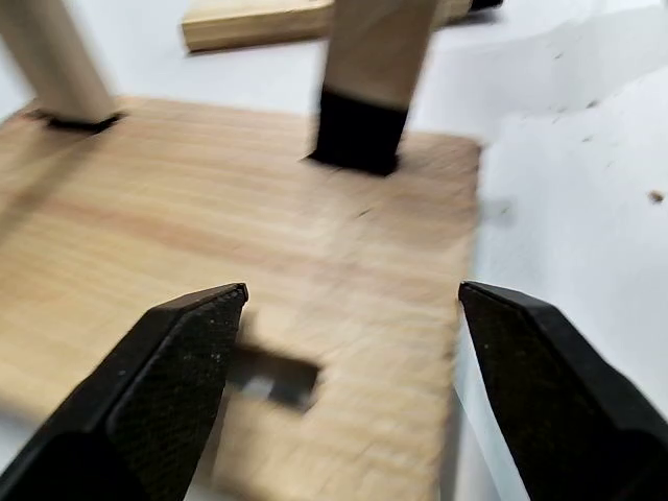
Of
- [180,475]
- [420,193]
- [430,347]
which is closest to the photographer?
[180,475]

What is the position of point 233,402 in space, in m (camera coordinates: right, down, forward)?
(-0.033, 0.039, 0.094)

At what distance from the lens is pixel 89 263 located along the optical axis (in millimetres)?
125

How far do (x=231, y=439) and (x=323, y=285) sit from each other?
5.5 centimetres

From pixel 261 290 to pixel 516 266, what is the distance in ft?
0.33

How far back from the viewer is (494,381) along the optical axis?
0.08m

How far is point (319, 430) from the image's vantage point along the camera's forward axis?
0.09 meters

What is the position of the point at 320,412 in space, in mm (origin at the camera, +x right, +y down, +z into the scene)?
(-6, 41, 91)

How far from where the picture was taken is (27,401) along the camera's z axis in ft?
0.32

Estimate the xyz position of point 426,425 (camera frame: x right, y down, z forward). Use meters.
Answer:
(0.023, 0.043, 0.088)

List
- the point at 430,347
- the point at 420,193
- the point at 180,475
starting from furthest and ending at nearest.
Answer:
the point at 420,193 > the point at 430,347 > the point at 180,475

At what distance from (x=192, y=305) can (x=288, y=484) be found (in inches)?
2.05

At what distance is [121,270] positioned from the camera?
122 millimetres

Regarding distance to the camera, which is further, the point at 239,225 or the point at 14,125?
the point at 14,125

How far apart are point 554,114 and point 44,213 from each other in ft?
0.89

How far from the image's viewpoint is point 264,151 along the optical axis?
160 mm

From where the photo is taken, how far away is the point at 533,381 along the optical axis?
6.3 centimetres

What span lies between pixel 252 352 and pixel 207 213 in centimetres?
6.9

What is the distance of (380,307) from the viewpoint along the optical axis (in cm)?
10.9

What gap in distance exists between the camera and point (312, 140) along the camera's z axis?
6.28 inches

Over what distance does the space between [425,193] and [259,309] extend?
86 millimetres

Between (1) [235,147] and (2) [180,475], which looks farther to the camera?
(1) [235,147]
